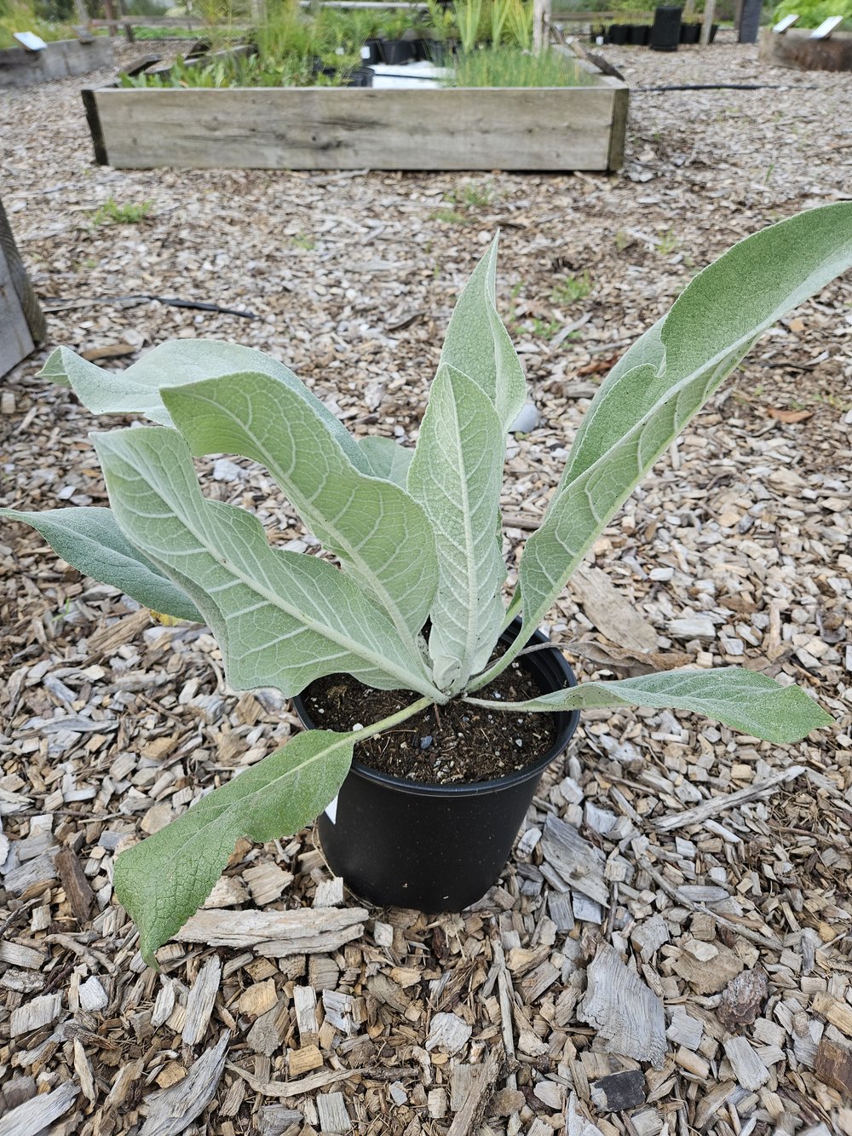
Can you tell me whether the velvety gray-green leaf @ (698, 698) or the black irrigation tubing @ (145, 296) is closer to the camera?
the velvety gray-green leaf
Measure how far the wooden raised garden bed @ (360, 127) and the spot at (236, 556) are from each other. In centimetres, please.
approx. 182.2 centimetres
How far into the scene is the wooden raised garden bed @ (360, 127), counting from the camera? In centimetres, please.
approx. 212.8 centimetres
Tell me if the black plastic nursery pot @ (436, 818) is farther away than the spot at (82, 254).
no
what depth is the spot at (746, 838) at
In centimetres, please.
approx. 82.2 centimetres
